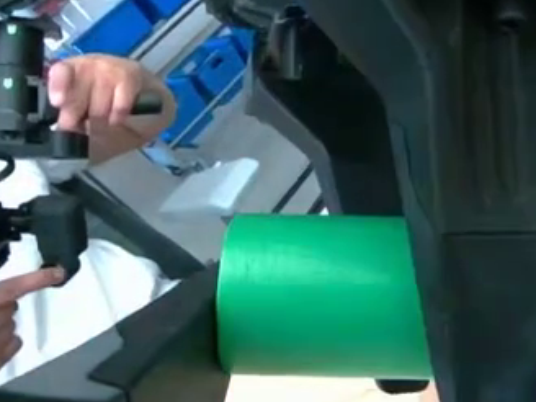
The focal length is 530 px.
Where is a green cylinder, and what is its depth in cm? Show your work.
Location: (317, 290)
Opposite edges: (324, 216), (324, 375)
Size in the image = 375 − 216 = 159 px
Real size ≈ 2.7 cm
Distance from the camera = focal length × real size ÷ size in the image = 530 × 2.7 ÷ 159 = 9.0 cm
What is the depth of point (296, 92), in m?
0.123
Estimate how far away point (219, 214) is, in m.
0.735
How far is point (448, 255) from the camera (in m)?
0.071
